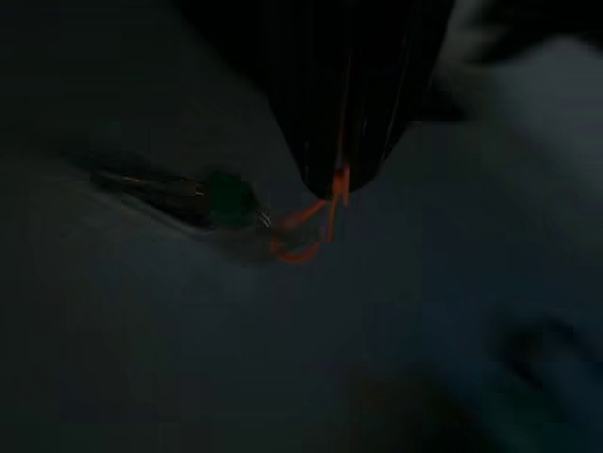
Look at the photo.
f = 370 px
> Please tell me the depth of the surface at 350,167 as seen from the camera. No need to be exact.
9 cm
